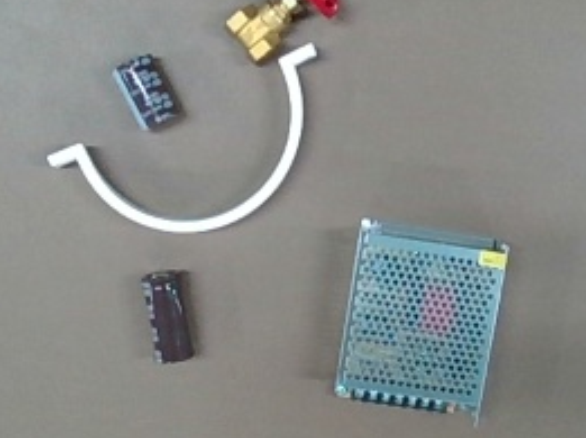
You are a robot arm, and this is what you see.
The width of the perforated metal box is 3.9 inches.
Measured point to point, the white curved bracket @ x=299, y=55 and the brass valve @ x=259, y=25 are 1.3 inches apart.
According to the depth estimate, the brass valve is 23.2 inches from the camera.
